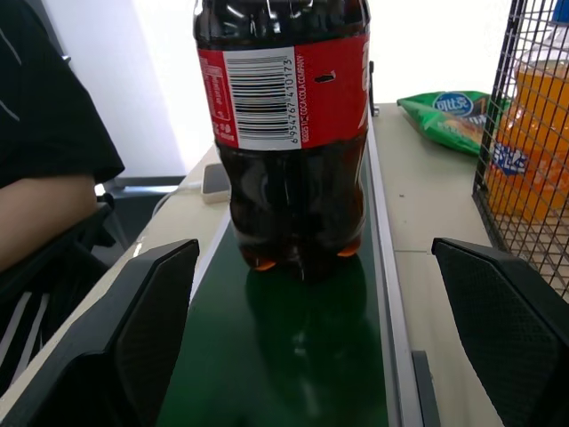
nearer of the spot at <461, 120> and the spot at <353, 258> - the spot at <353, 258>
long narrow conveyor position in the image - <284, 357>
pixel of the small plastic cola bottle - <283, 133>
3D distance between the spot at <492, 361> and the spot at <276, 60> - 10.3 cm
